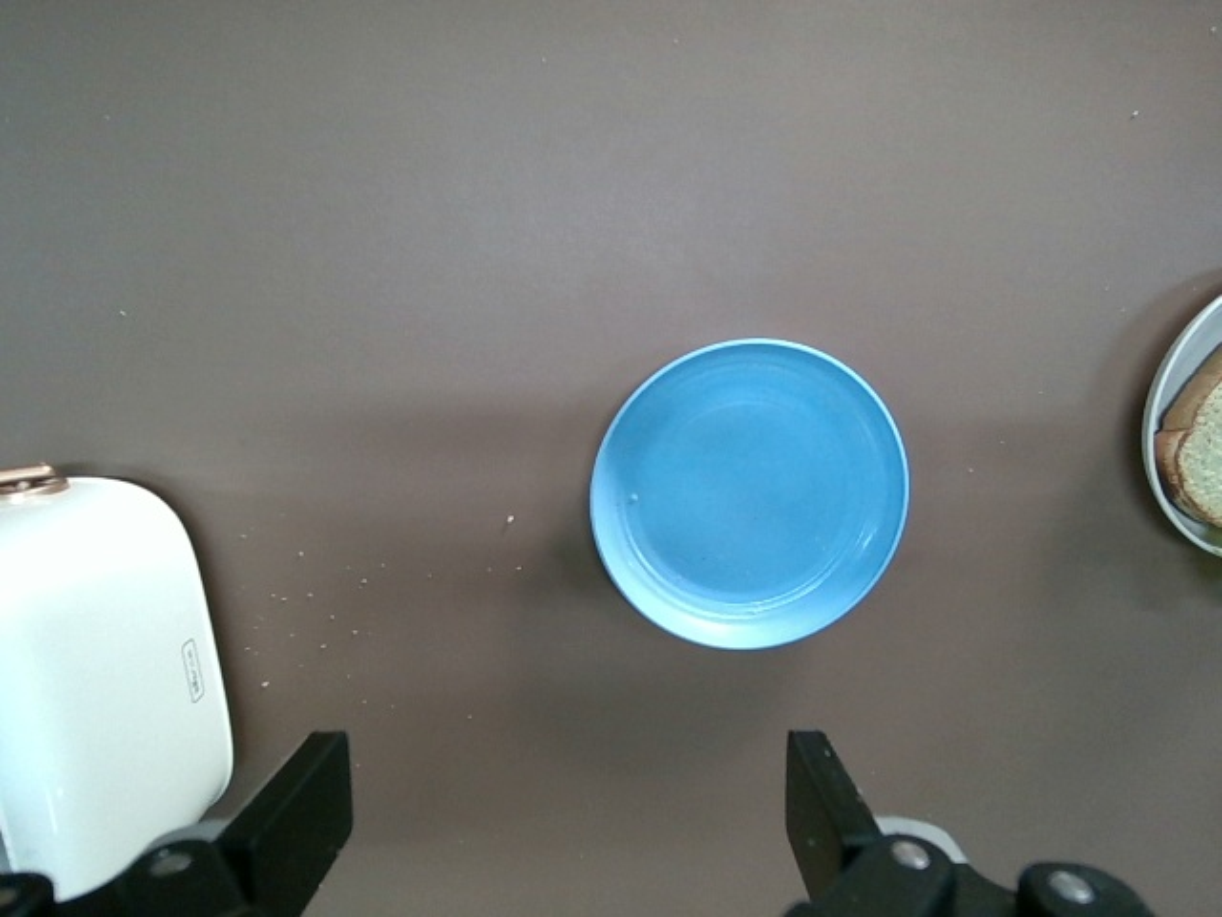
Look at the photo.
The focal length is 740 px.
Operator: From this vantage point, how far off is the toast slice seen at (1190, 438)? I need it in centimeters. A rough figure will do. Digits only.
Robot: 47
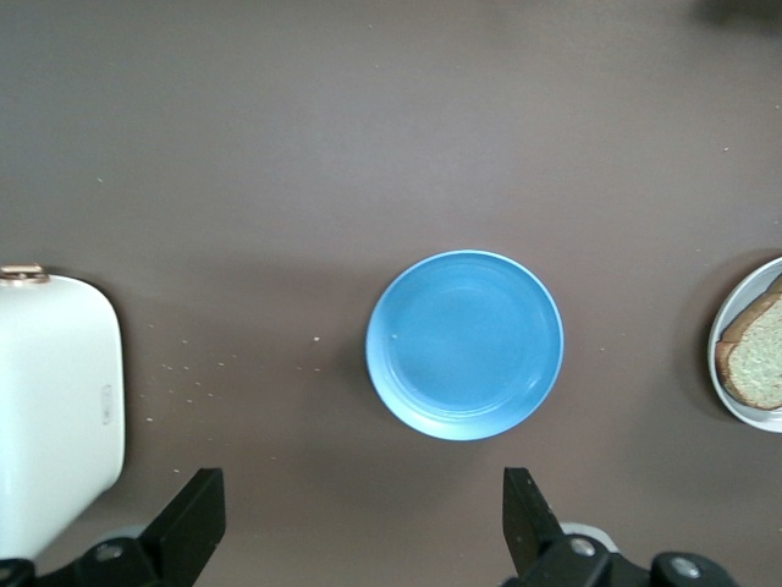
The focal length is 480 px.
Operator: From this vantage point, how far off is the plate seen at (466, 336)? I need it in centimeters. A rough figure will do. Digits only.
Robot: 49
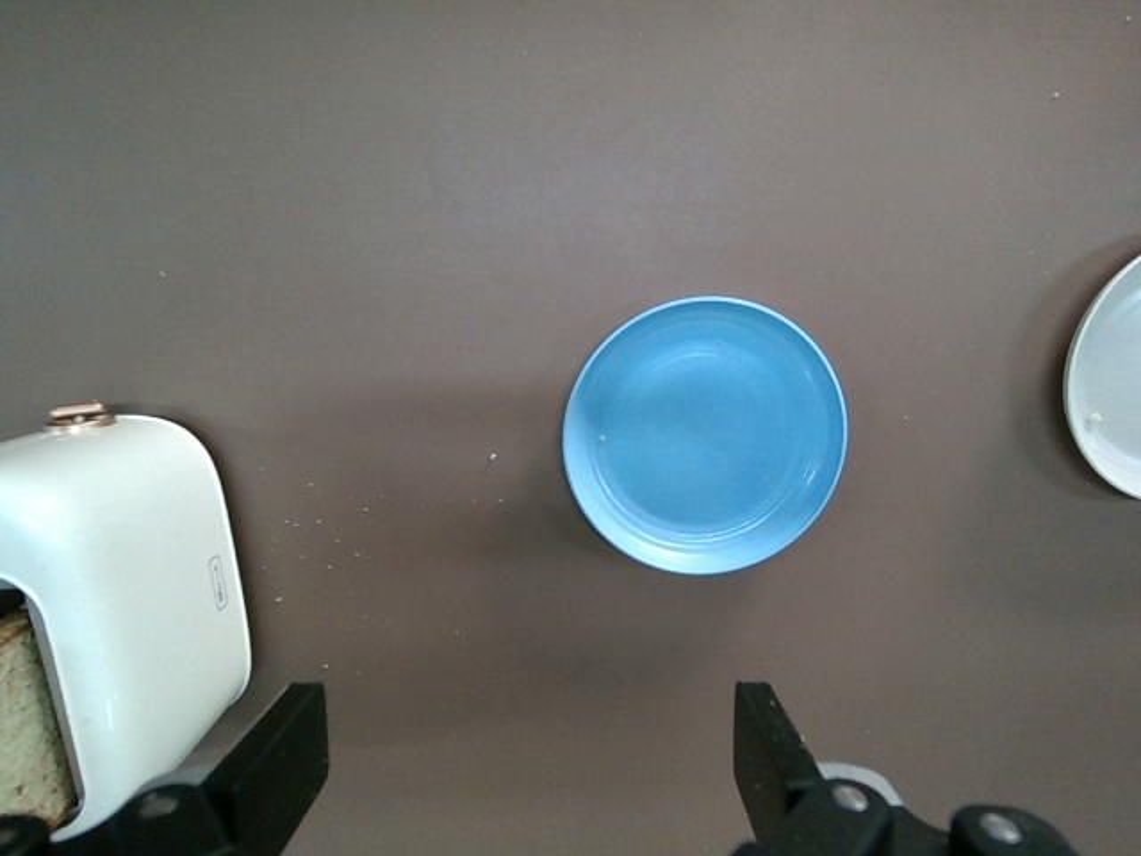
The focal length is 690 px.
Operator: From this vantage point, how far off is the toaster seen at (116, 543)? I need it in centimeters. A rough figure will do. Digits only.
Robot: 38
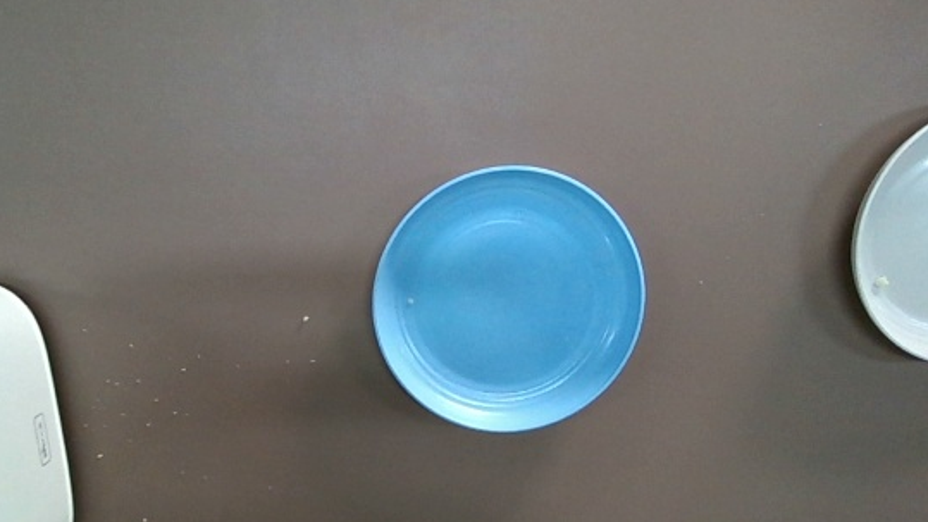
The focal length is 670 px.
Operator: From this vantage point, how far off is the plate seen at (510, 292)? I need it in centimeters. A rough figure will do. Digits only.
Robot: 50
